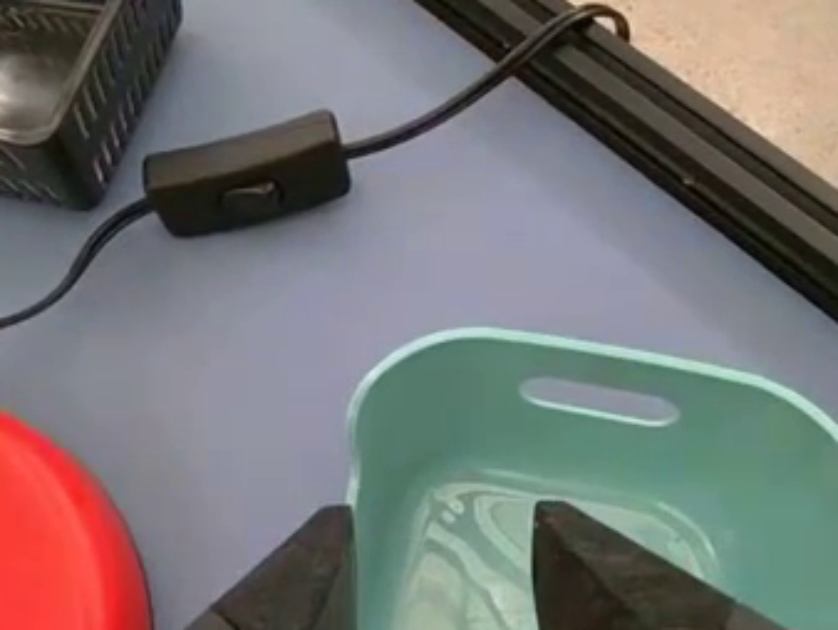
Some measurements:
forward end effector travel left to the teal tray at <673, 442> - 77 mm
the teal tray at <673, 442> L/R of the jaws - Right
